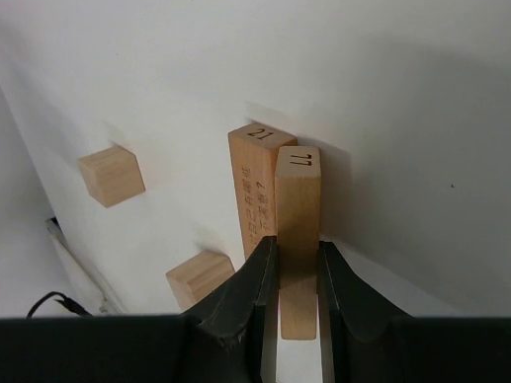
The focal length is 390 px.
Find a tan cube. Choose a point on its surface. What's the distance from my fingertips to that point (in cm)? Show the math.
Where the fingertips would meet: at (297, 248), depth ~ 14.9 cm
Tan cube: at (112, 174), depth ~ 26.1 cm
Forward = object depth - fingertip depth = 26.1 - 14.9 = 11.2 cm
Right of the fingertips ~ -12.7 cm
Down from the fingertips ~ -3.3 cm
Total distance = sqrt(forward**2 + right**2 + down**2) = sqrt(11.2**2 + (-12.7)**2 + (-3.3)**2) = 17.3 cm
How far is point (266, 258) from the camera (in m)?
0.117
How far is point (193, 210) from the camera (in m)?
0.237
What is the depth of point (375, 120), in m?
0.118
